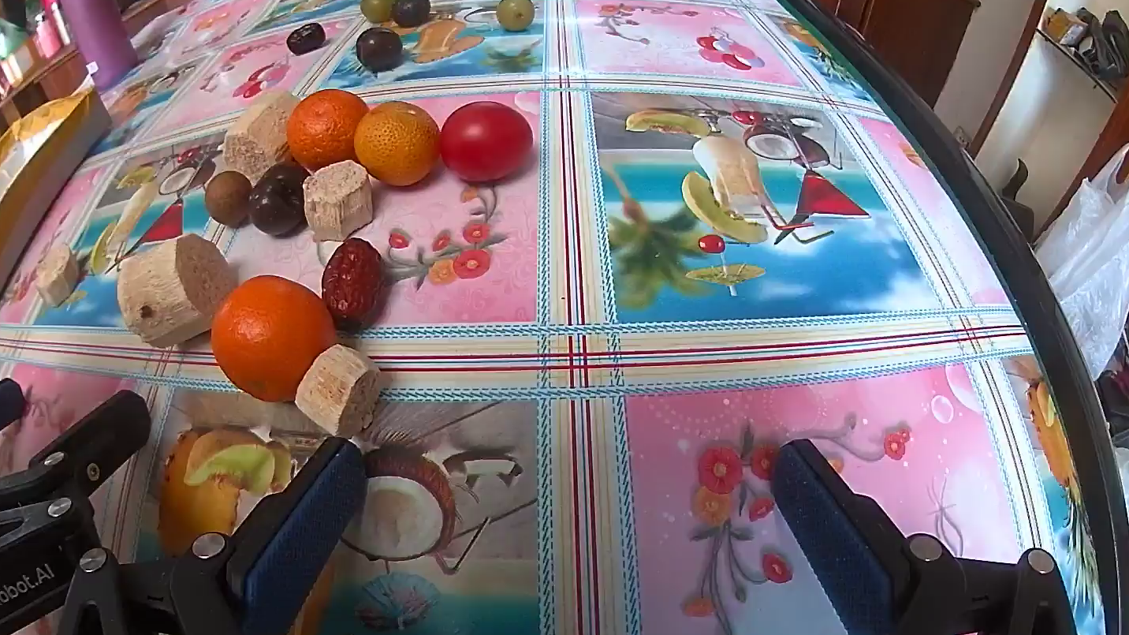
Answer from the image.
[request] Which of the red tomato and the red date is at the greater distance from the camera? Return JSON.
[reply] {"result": "red tomato"}
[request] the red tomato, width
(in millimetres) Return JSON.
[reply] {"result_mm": 33}
